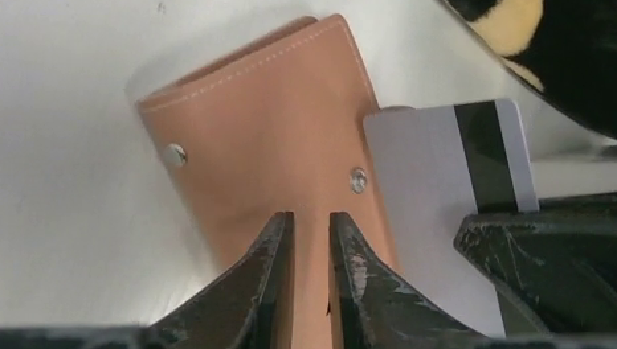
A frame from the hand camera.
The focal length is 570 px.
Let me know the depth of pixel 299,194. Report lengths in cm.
17.3cm
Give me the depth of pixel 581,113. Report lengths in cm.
32.1cm
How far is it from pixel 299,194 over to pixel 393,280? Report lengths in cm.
7.8cm
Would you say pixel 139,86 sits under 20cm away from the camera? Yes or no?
Yes
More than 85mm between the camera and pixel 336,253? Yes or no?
Yes
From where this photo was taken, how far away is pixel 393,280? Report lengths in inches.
3.8in
